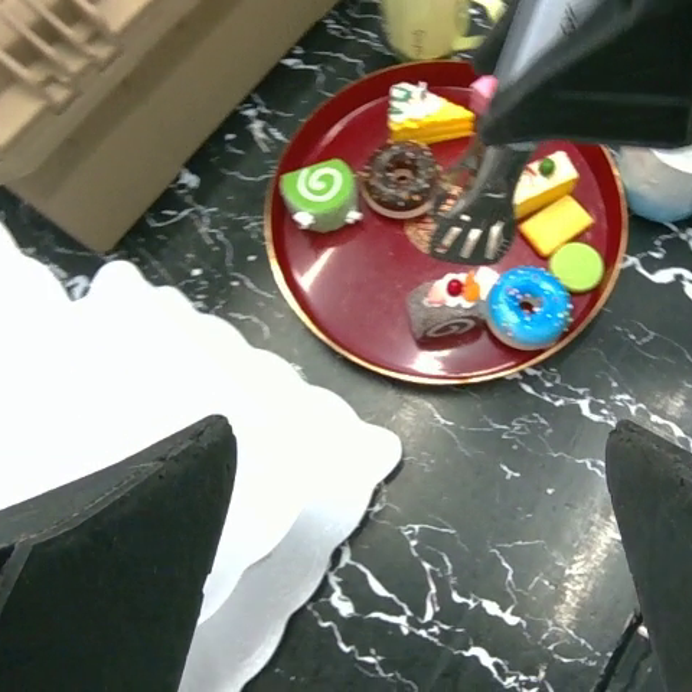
A bar sliding in from the left side of the image would reach which one last, the white mug @ <675, 179> or the yellow cake @ <428, 121>? Answer: the white mug
Leave the leftmost of the two items and take the other. Which one gets taken, the white mug @ <675, 179> or the yellow cake @ <428, 121>? Answer: the white mug
